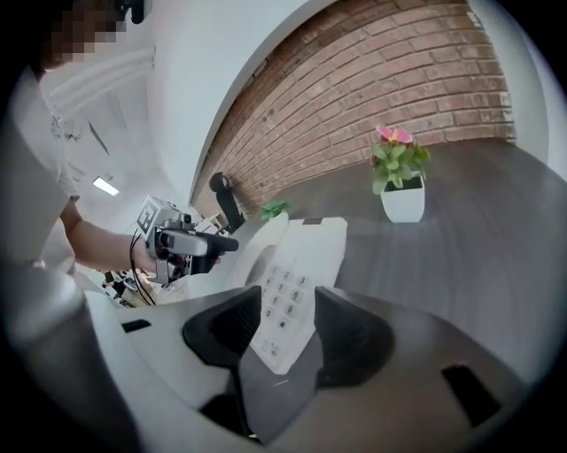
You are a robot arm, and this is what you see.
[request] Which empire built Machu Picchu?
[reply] The Inca Empire built Machu Picchu in the 15th century.
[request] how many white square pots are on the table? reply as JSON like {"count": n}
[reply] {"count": 1}
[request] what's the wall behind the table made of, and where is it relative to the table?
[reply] brick, behind the table
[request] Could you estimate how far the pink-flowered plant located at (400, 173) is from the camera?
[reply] 5.6 inches or so.
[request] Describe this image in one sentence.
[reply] A fisheye wrist view shows black gripper fingers over a dark table with a white panel of small round spots and a small potted plant, while a person holds a handheld device at the left by a brick wall.
